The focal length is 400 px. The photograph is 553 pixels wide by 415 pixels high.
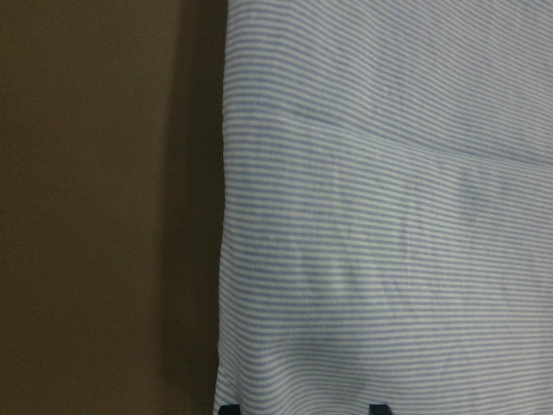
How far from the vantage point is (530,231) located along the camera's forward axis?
0.20m

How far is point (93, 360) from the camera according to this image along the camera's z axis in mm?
148

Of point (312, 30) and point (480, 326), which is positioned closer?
point (312, 30)

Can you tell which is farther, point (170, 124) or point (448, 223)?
point (448, 223)

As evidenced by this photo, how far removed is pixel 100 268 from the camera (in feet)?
0.48

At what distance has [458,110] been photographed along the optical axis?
0.19 meters

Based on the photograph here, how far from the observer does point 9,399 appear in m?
0.14

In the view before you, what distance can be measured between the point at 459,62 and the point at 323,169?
0.10m

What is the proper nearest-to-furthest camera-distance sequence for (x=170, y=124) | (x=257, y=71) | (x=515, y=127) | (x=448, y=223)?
(x=257, y=71) → (x=170, y=124) → (x=448, y=223) → (x=515, y=127)

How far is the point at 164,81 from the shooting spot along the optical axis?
0.15 metres

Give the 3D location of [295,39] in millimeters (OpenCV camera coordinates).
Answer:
(6, -58, 136)

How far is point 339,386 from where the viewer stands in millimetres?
155

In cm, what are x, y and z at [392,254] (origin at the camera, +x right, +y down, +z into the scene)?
(4.5, 1.7, 15.5)

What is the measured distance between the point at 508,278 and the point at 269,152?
14.0 cm

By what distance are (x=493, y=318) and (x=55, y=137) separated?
0.650 ft

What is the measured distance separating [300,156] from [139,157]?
0.06 m

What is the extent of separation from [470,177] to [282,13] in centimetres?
11.4

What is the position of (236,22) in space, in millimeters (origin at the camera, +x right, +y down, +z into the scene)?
(-14, -63, 135)

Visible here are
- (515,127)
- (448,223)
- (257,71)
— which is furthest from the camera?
(515,127)

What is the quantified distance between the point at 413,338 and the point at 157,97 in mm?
135

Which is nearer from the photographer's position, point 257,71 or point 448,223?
point 257,71

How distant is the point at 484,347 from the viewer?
0.18 metres

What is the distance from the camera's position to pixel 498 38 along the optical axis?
19.7 centimetres
